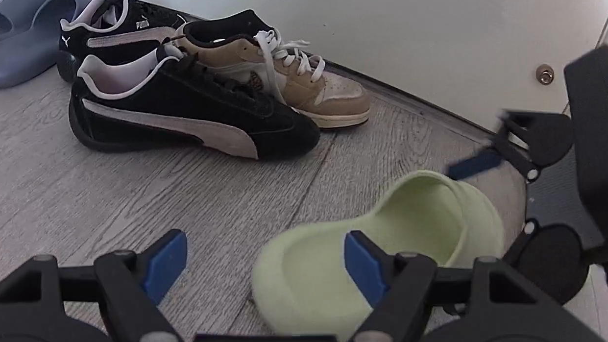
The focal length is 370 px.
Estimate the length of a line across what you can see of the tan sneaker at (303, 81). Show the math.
Actual size ~ 22.8 cm
Edges: (199, 21), (367, 118)
Size in the image = sqrt((367 - 199)**2 + (118 - 21)**2) = 194 px
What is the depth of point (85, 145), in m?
0.323
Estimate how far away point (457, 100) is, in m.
0.497
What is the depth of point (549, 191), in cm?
17.3
